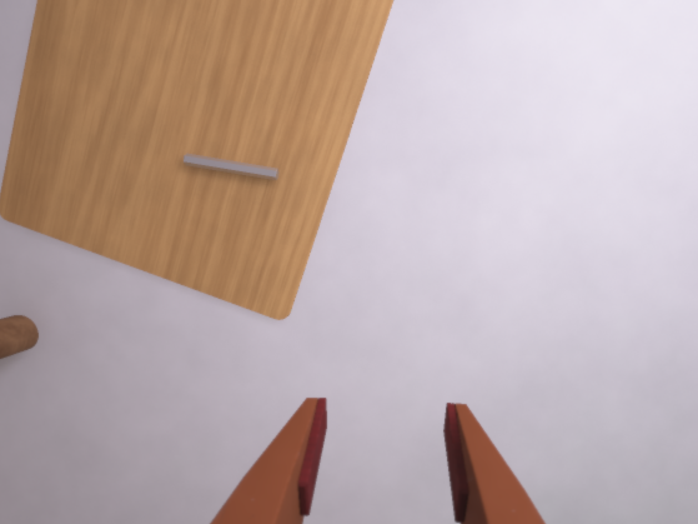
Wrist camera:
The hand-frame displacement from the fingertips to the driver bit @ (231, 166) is 110 mm left, 25 mm up and 217 mm forward.
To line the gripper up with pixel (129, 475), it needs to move 208 mm left.
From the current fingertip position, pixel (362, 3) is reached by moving 21 mm left, 122 mm up and 250 mm forward.
